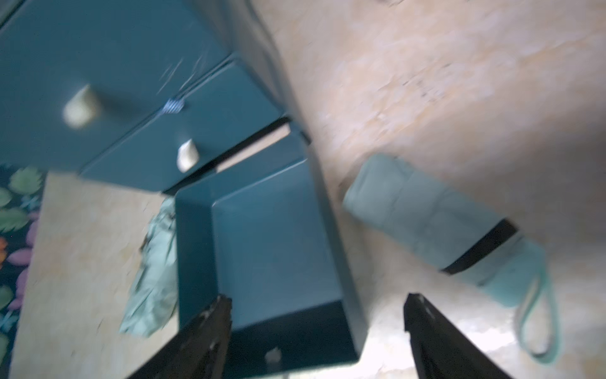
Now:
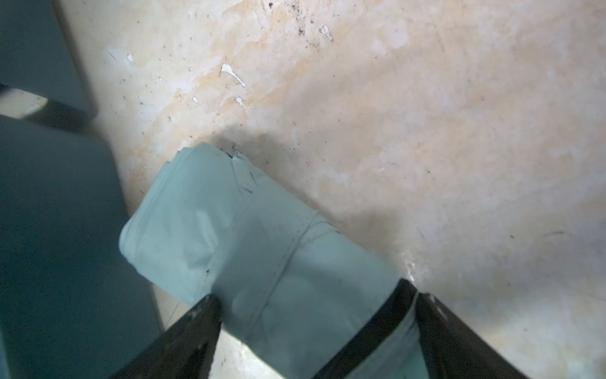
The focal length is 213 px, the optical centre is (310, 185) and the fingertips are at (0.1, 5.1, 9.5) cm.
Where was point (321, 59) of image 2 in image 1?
[437, 107]
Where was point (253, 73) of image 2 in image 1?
[396, 117]
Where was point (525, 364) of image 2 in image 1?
out of view
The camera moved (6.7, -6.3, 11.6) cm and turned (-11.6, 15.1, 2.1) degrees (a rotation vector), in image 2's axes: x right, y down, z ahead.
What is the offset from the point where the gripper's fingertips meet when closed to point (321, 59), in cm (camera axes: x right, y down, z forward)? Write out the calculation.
Same point in image 1: (437, 107)
Lens distortion: small
Corrected for the turn = (437, 107) rotated by (11.6, -15.1, -2.1) degrees = (374, 62)
Disparity in x = 374 - 321 = 53 px
Pixels from centre = 374 - 310 = 64 px
Depth = (focal length * move right - pixels from centre * move ahead) / disparity = (213 * 6.7 - 64 * 11.6) / 53 = (1427.1 - 742.4) / 53 = 684.7 / 53 = 12.9 cm
Right of the camera: about 0.7 cm
Down from the camera: about -7.1 cm
From the fingertips = (right, down, depth) - fingertips = (0.7, -7.1, 12.9) - (0.1, 5.1, 9.5) = (0.6, -12.2, 3.4) cm
Between the fingers? no
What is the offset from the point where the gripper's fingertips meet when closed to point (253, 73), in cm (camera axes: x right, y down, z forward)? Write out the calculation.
Same point in image 1: (396, 117)
Lens distortion: small
Corrected for the turn = (396, 117) rotated by (11.6, -15.1, -2.1) degrees = (337, 70)
Disparity in x = 337 - 253 = 84 px
Pixels from centre = 337 - 310 = 27 px
Depth = (focal length * move right - pixels from centre * move ahead) / disparity = (213 * 6.7 - 27 * 11.6) / 84 = (1427.1 - 313.2) / 84 = 1113.9 / 84 = 13.3 cm
Right of the camera: about -3.6 cm
Down from the camera: about -6.5 cm
From the fingertips = (right, down, depth) - fingertips = (-3.6, -6.5, 13.3) - (0.1, 5.1, 9.5) = (-3.7, -11.6, 3.8) cm
Between the fingers? no
